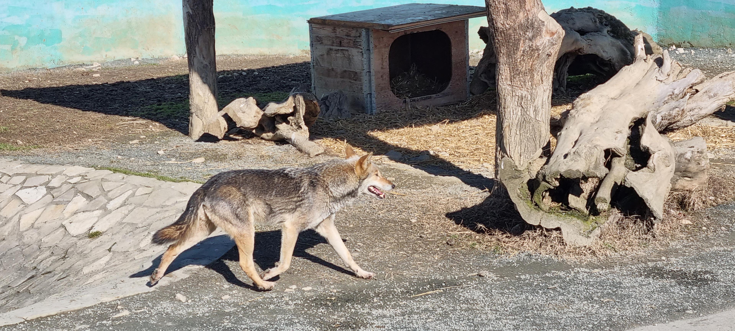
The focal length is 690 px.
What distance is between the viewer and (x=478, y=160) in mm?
9070

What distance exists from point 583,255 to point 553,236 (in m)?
0.29

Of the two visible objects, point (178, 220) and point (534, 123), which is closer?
point (178, 220)

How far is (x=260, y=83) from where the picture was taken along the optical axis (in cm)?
1488

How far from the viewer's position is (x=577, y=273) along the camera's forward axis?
5406mm

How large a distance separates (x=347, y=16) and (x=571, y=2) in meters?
9.17

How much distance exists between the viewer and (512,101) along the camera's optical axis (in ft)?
22.3

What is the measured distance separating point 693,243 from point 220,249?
411 cm

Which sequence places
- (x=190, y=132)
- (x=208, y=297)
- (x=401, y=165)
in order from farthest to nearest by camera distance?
(x=190, y=132)
(x=401, y=165)
(x=208, y=297)

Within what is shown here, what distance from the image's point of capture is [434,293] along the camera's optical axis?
5102 millimetres

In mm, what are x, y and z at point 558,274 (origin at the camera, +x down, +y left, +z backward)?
(848, -1490, -5410)

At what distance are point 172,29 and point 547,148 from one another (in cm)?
1384

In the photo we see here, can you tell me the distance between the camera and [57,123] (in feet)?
37.8

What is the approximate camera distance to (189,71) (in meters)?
11.6

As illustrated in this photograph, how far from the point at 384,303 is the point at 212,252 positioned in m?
1.88

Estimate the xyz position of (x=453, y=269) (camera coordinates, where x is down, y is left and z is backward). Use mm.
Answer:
(838, -697, -5602)

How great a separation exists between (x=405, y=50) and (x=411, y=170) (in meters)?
6.04

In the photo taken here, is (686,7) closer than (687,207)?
No

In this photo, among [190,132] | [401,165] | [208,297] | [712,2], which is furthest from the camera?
[712,2]

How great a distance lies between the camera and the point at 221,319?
471 centimetres

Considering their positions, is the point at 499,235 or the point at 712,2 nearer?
the point at 499,235

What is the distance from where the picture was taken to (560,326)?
451 centimetres

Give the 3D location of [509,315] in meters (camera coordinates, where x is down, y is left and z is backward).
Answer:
(1.01, -0.96, -4.69)
